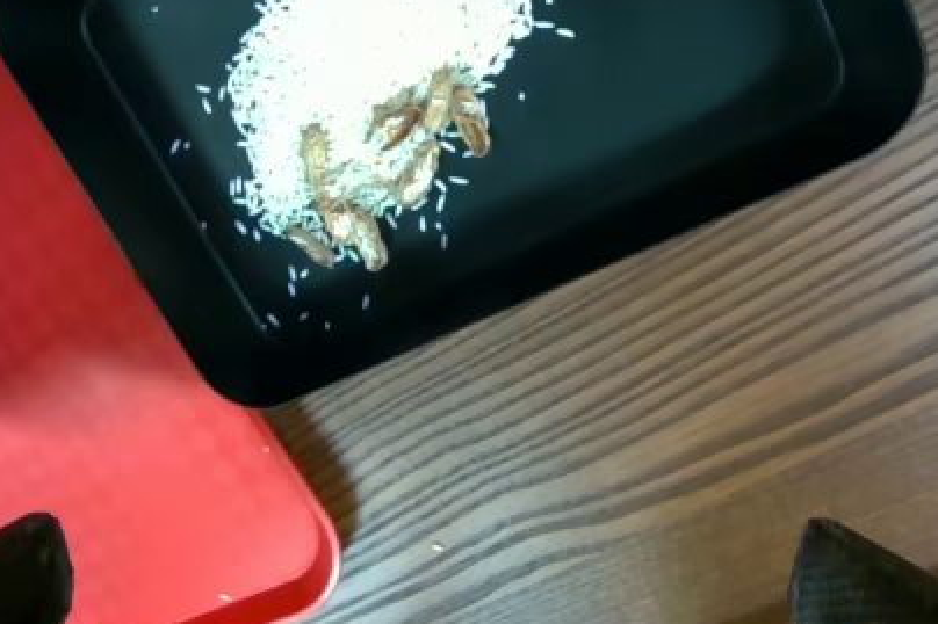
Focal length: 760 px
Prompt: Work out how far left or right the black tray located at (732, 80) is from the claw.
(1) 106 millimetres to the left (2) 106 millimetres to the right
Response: (2) 106 millimetres to the right

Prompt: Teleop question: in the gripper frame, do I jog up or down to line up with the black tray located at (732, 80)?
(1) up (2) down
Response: (1) up

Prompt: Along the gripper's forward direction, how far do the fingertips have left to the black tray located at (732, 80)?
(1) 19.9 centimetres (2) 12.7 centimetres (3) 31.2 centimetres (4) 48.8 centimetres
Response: (1) 19.9 centimetres

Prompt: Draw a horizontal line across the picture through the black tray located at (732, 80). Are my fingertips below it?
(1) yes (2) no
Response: (1) yes

